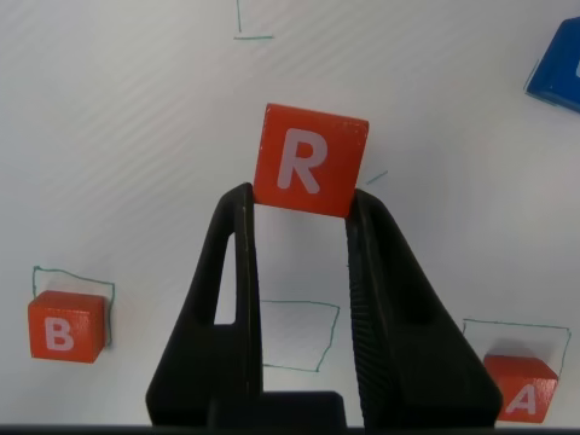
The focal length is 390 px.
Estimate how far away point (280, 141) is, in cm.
11.1
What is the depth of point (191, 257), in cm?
18.6
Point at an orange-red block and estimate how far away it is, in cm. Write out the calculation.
Position in the image: (67, 314)
Edge pixels: (64, 359), (68, 293)
Apparent size = √((68 − 64)² + (359 − 293)²) = 66 px
Actual size ≈ 3.1 cm
Distance = focal length × actual size ÷ apparent size = 390 × 3.1 ÷ 66 = 18.3 cm
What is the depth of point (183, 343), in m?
0.077
